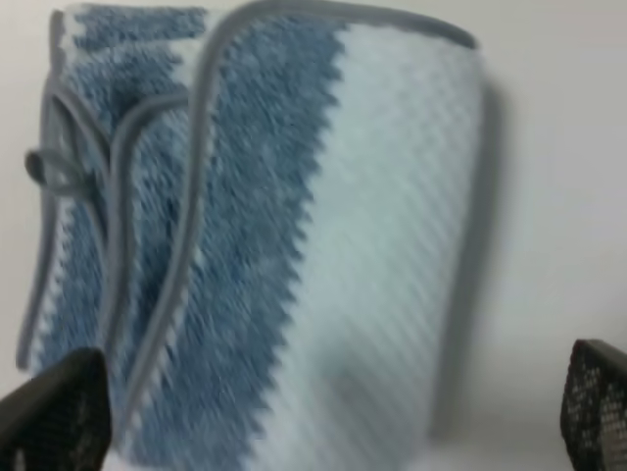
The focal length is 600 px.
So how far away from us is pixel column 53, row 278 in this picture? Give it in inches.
10.3
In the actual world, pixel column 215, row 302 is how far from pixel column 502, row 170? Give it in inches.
5.6
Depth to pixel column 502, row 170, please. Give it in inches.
10.7
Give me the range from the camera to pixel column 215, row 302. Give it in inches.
8.6
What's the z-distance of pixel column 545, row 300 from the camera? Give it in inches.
11.2
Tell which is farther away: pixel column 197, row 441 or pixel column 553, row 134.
pixel column 553, row 134
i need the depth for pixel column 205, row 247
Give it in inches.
8.5
